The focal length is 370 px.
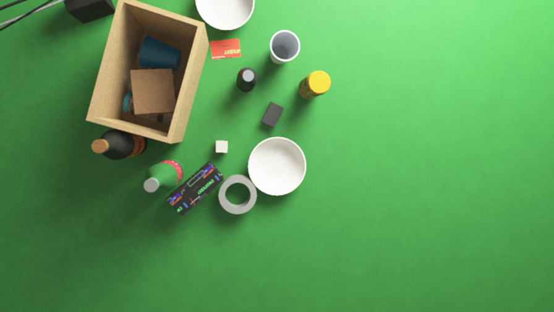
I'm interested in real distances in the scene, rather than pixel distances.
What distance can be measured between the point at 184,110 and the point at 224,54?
0.25 metres

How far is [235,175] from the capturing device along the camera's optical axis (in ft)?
3.64

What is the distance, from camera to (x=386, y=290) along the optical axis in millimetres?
1220

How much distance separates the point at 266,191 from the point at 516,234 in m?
0.89

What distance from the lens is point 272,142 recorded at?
111.8cm

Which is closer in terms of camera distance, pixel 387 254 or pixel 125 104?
pixel 125 104

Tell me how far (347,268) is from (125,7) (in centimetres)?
98.8

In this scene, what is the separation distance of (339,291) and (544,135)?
881mm

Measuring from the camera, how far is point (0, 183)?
3.429 feet

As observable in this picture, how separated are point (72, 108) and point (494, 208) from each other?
4.544ft

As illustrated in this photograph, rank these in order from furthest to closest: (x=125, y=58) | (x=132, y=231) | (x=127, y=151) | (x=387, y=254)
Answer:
(x=387, y=254) → (x=132, y=231) → (x=125, y=58) → (x=127, y=151)

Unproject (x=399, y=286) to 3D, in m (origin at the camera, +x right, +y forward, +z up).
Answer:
(0.410, 1.226, -0.437)

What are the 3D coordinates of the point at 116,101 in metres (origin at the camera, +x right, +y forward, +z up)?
(-0.437, 0.999, 0.149)

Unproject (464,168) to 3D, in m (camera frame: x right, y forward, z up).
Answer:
(0.627, 1.230, -0.042)

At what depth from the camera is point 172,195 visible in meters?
1.02

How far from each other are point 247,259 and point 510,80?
3.461 ft

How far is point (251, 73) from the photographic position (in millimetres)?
986

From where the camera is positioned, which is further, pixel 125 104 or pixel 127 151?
pixel 125 104

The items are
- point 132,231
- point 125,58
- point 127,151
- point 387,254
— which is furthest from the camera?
point 387,254

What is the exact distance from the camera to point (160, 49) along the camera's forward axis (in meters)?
1.00

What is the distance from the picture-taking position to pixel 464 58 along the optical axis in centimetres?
120.6

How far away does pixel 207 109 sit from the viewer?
1108 mm
